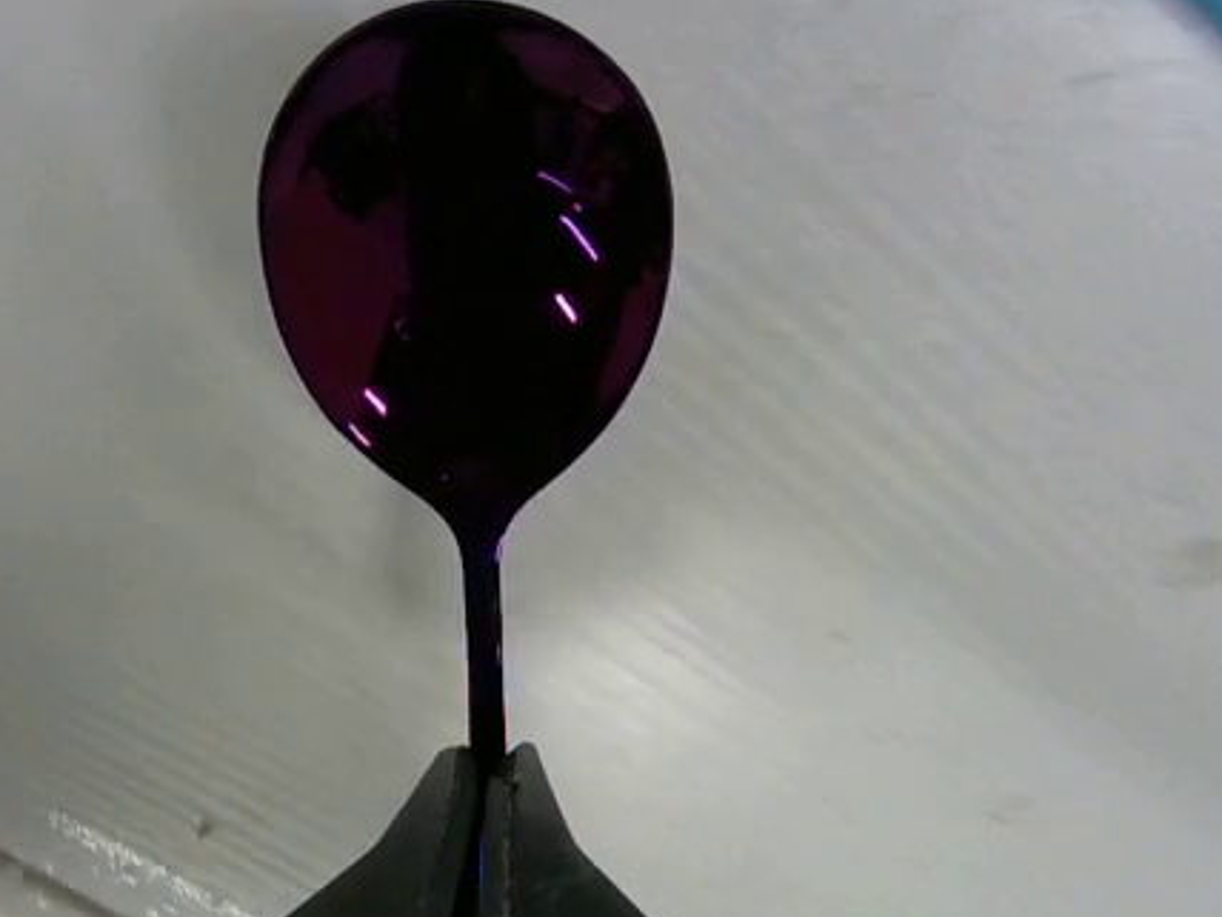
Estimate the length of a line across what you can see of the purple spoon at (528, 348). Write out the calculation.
Real size ≈ 3.9 cm
Edge pixels: (342, 436), (666, 284)
Size in the image = √((666 − 342)² + (436 − 284)²) = 358 px
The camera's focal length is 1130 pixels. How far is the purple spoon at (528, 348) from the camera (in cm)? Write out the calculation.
Depth = focal length × real size ÷ size in the image = 1130 × 3.9 ÷ 358 = 12.3 cm
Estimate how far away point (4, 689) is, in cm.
17.5
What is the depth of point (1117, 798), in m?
0.175
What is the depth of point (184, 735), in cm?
17.8
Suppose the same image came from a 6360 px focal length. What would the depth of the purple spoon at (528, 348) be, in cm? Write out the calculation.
Depth = focal length × real size ÷ size in the image = 6360 × 3.9 ÷ 358 = 69.3 cm
